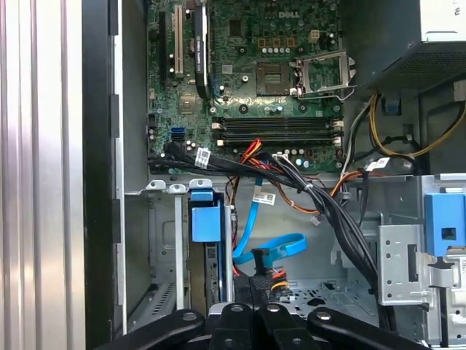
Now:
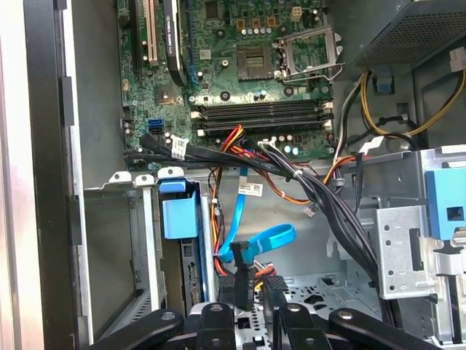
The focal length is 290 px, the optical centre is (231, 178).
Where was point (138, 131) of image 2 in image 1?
[161, 137]
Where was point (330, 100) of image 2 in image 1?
[340, 119]
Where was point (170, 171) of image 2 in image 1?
[200, 182]
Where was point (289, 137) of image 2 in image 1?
[301, 151]
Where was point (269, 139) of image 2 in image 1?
[282, 152]
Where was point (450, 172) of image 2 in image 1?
[446, 197]
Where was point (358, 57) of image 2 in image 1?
[370, 82]
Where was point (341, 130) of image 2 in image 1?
[350, 147]
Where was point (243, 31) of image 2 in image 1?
[264, 50]
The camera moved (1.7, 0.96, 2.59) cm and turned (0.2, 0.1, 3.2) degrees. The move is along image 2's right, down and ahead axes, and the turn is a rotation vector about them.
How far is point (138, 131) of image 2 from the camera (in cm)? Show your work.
Same point in image 1: (161, 137)
Lens distortion: small
Corrected for the turn = (161, 137) rotated by (-0.2, -0.1, -3.2) degrees = (158, 142)
Disparity in x = 158 - 138 = 20 px
Pixels from centre = 158 - 231 = -73 px
Depth = (focal length · move right - pixels from centre · move ahead) / disparity = (290 · 1.7 - (-73) · 2.59) / 20 = (493 - (-189.07)) / 20 = 682.07 / 20 = 34.1 cm
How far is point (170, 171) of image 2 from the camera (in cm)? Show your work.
Same point in image 1: (200, 182)
Lens distortion: small
Corrected for the turn = (200, 182) rotated by (-0.2, -0.1, -3.2) degrees = (200, 185)
Disparity in x = 200 - 170 = 30 px
Pixels from centre = 200 - 231 = -31 px
Depth = (focal length · move right - pixels from centre · move ahead) / disparity = (290 · 1.7 - (-31) · 2.59) / 30 = (493 - (-80.29)) / 30 = 573.29 / 30 = 19.1 cm
